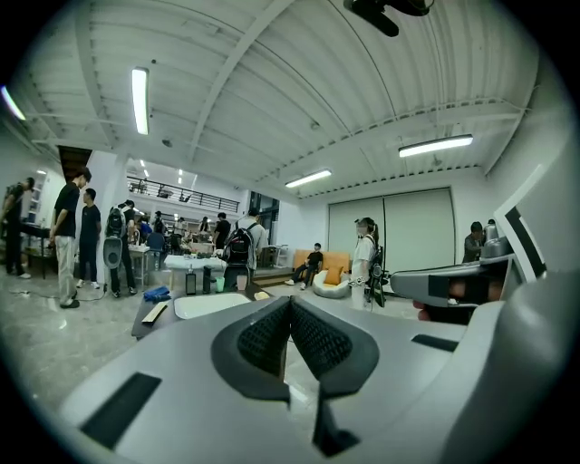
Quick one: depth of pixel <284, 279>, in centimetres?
411 centimetres
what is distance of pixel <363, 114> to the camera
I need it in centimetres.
148 centimetres
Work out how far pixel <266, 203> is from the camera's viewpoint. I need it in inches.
280 inches
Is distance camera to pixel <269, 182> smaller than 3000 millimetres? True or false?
false
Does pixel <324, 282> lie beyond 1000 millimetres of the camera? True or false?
true
